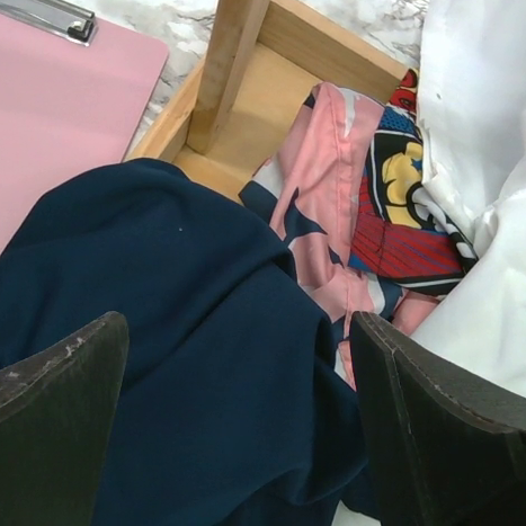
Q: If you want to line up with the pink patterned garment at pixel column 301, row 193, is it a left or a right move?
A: right
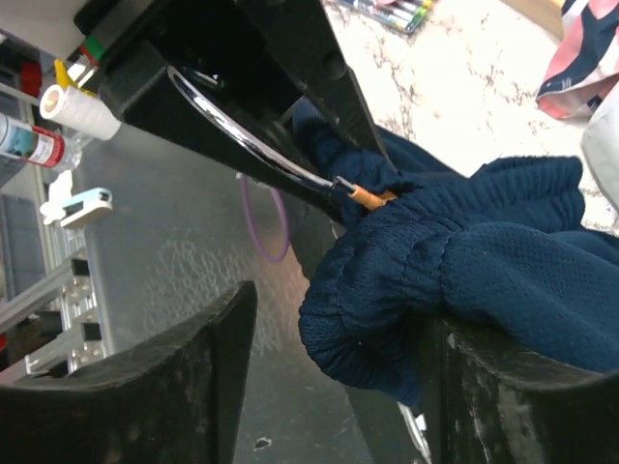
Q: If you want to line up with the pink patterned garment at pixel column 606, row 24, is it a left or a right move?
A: right
